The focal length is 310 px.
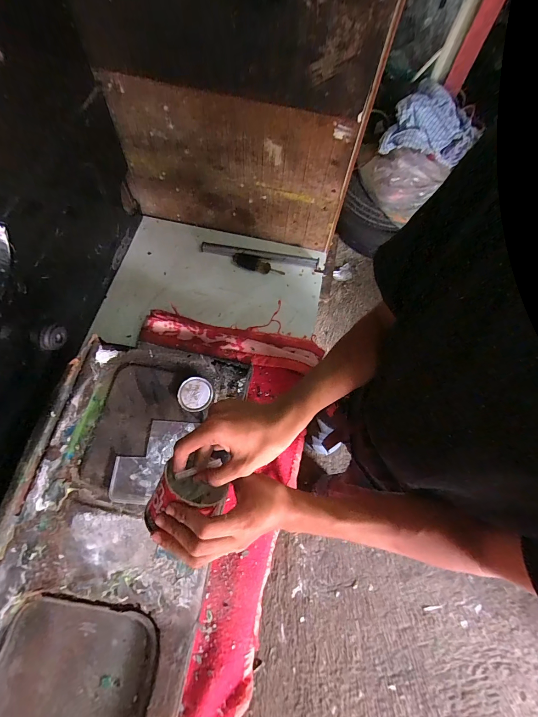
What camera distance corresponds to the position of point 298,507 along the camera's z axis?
0.358 metres

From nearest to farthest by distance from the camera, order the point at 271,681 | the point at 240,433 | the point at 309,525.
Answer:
the point at 240,433, the point at 309,525, the point at 271,681

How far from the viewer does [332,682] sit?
106.5cm

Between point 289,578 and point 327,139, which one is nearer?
point 327,139

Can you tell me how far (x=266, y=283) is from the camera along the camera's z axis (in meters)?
0.850

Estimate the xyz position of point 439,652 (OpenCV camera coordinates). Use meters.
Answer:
(0.618, 1.064, 1.111)

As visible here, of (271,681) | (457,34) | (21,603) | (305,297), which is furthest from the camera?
(457,34)

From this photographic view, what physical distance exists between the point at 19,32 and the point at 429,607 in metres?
1.846

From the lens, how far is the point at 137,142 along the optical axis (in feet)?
2.338

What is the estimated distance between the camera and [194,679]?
541 millimetres

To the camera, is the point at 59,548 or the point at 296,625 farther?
the point at 296,625

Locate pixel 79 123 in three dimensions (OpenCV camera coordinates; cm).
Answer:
(-38.2, -47.3, 61.9)

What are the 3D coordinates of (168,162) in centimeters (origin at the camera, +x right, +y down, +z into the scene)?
(-24.3, -47.3, 74.1)

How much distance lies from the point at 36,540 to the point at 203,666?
1.221ft

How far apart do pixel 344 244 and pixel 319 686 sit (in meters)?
1.908

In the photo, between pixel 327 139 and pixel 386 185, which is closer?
pixel 327 139

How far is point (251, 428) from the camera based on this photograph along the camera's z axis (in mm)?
315

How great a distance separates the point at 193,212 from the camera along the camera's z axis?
2.830ft

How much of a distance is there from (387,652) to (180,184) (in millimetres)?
1667

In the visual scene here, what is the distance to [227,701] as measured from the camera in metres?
0.537

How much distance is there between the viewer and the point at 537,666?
1111 mm

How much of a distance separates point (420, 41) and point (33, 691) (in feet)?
8.223

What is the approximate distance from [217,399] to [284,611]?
0.980 meters
